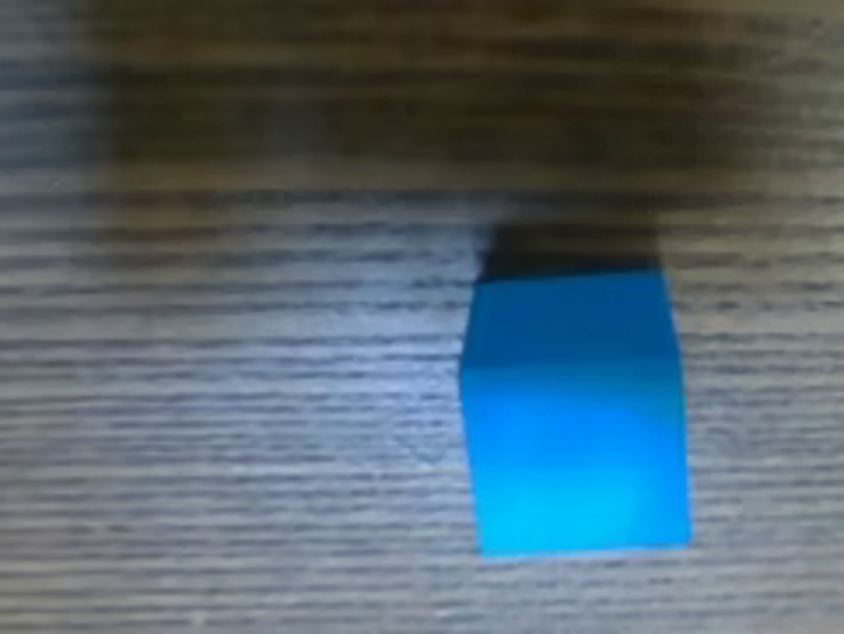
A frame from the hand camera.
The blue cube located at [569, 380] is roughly one inch across.
